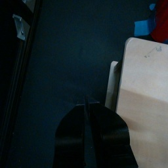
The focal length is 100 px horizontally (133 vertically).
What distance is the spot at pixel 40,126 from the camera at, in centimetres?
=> The camera is 24.7 centimetres from the spot at pixel 40,126.
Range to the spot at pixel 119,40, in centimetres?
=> Close to 23.7 centimetres.
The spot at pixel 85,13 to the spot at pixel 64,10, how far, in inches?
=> roughly 2.1 inches
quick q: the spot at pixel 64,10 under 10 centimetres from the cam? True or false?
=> False
